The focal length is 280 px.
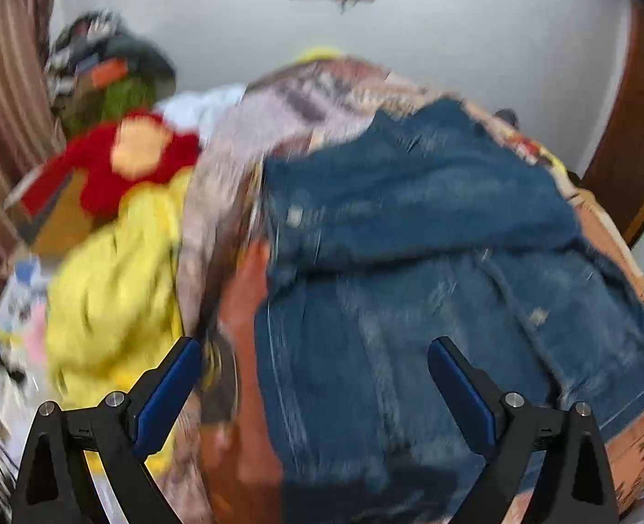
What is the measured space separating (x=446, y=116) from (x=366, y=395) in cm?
44.3

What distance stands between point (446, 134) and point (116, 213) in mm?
561

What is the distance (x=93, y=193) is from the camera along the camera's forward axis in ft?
1.147

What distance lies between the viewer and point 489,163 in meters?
0.349

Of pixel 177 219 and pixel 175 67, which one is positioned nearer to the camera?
pixel 177 219

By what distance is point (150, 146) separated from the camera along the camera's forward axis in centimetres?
42.9

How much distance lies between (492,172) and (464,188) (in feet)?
0.226

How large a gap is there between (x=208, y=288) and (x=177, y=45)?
162.5 centimetres

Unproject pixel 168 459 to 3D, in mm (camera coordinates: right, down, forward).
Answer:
(-147, 192, 192)

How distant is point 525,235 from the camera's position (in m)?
0.282

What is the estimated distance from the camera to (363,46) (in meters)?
1.156

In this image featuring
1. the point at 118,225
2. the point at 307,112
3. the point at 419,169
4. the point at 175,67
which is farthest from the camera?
the point at 175,67

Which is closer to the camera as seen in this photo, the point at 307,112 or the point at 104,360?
the point at 104,360

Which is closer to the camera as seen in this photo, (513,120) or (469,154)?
(469,154)

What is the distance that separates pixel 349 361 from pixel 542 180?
1.374 ft

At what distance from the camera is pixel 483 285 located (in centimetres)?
23.4

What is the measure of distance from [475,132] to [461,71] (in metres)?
1.303

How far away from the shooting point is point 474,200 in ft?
1.051

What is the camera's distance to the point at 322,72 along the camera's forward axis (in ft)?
2.080

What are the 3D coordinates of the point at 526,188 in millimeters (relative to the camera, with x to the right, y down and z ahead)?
(315, -112, 338)

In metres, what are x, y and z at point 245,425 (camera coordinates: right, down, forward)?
(-0.061, 0.132, 0.194)

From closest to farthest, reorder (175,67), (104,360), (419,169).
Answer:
(104,360) < (419,169) < (175,67)

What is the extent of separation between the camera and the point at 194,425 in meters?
0.208
